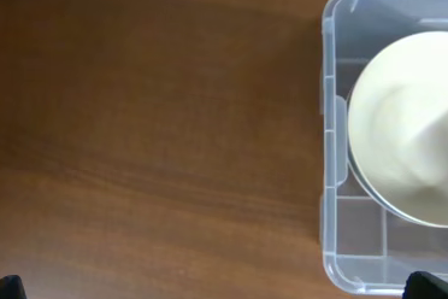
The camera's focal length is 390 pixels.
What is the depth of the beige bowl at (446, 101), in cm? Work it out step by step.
True size ≈ 20.0 cm
Opposite edges: (446, 33), (446, 227)
Size in pixels = 227 − 33 = 194 px
Distance from the camera = focal length × true size / size in pixels = 390 × 20.0 / 194 = 40.2 cm
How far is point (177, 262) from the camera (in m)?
0.476
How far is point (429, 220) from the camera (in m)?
0.391
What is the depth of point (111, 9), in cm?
53.7
